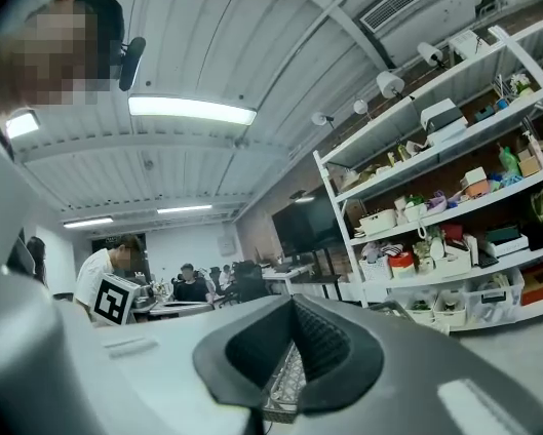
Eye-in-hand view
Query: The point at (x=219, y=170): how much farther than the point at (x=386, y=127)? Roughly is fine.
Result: 2.0 m
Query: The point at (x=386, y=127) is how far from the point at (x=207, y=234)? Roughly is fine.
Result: 5.2 m
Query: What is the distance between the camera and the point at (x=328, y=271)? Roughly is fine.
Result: 2.3 m
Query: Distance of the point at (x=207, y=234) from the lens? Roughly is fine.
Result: 5.0 m
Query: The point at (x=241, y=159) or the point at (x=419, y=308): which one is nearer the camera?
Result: The point at (x=419, y=308)
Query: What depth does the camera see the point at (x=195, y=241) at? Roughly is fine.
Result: 4.7 m
